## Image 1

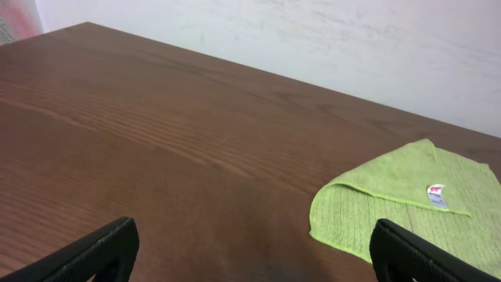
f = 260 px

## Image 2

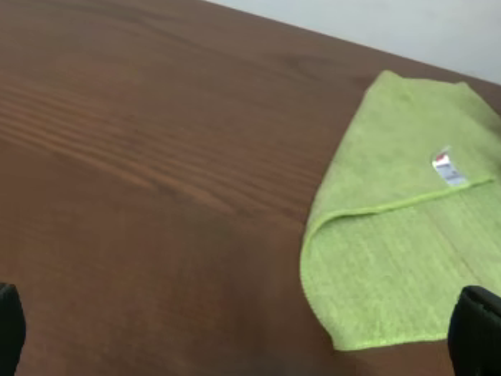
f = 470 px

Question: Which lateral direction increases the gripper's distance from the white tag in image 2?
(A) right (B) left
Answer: B

